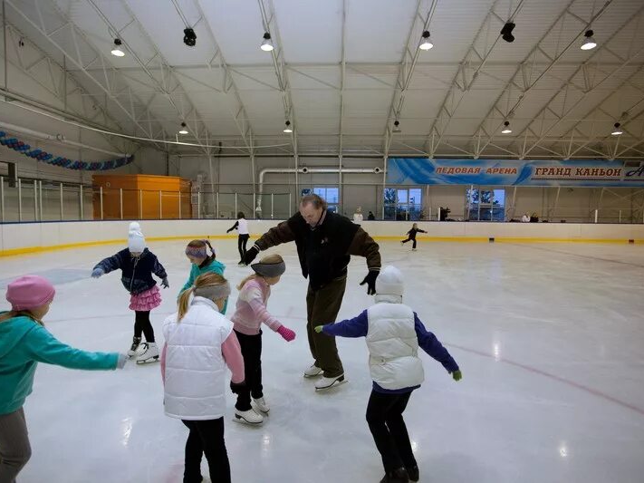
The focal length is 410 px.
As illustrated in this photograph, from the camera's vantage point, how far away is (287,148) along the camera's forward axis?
21.1 meters

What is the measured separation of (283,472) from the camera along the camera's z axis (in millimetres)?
1974

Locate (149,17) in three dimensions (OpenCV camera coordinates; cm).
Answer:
(-550, -714, 1285)

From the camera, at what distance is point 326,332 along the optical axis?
202cm

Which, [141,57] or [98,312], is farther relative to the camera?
[141,57]

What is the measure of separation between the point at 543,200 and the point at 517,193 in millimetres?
1403

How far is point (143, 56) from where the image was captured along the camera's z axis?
14560 mm

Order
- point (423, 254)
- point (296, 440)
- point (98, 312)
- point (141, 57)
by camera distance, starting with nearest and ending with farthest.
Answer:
point (296, 440), point (98, 312), point (423, 254), point (141, 57)

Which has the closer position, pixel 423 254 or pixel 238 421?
pixel 238 421

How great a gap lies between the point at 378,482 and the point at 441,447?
502 millimetres

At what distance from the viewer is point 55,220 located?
1168 cm

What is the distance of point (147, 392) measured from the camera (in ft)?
9.22

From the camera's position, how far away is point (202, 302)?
5.33 ft

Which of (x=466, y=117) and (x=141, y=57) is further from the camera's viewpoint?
(x=466, y=117)

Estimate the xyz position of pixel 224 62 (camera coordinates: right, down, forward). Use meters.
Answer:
(-3.54, -6.48, 14.61)

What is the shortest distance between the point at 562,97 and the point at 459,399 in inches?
721

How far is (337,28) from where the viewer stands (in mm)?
13155

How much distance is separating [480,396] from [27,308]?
274 centimetres

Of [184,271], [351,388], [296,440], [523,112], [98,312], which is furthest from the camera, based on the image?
[523,112]

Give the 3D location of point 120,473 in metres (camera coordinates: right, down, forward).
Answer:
(-0.98, 1.12, 1.95)

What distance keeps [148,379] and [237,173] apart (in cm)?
2010

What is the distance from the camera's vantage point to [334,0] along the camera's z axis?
12.0 m

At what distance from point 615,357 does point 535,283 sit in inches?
157
